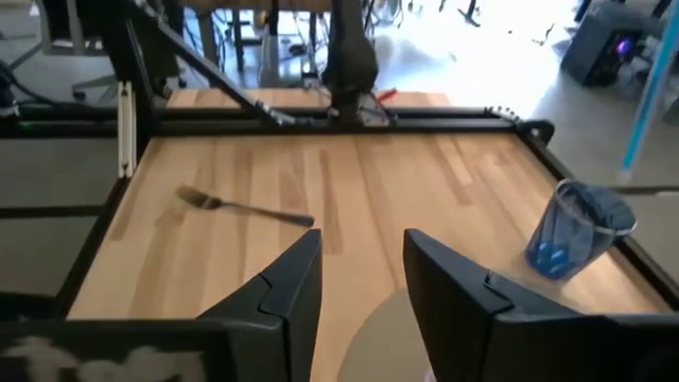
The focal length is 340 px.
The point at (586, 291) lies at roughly 450mm from the camera.
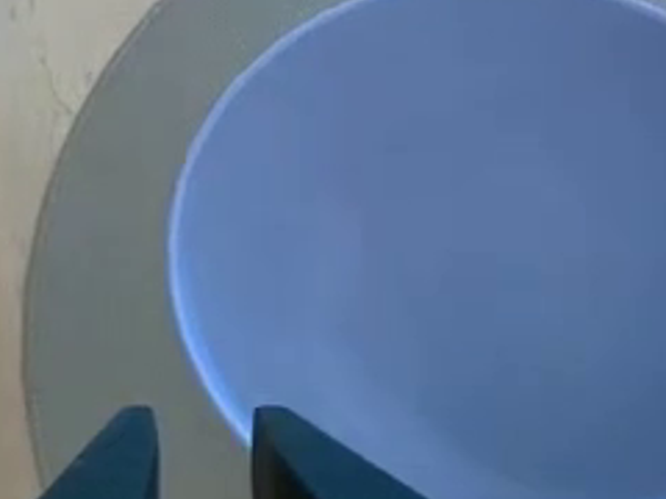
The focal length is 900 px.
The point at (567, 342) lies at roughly 278mm from the camera.
